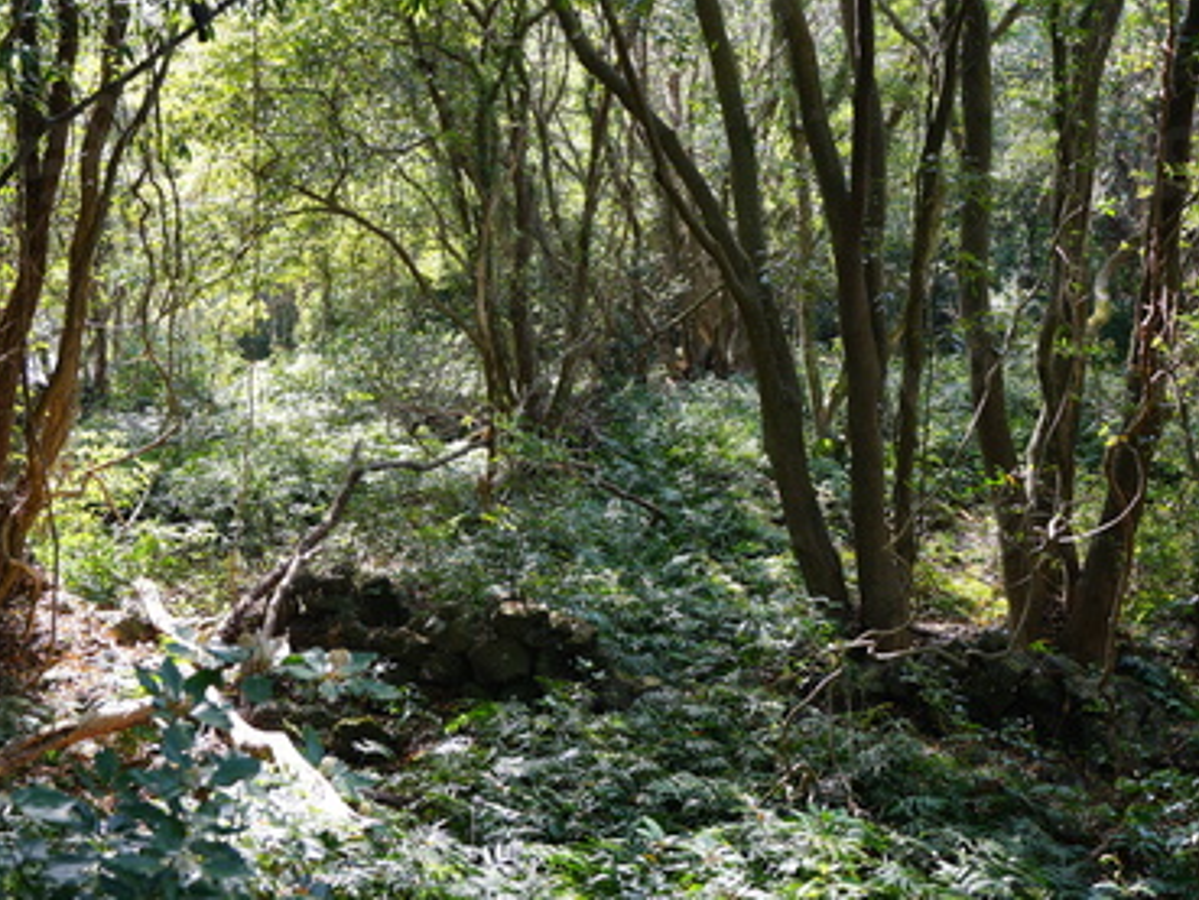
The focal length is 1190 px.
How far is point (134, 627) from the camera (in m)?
8.562
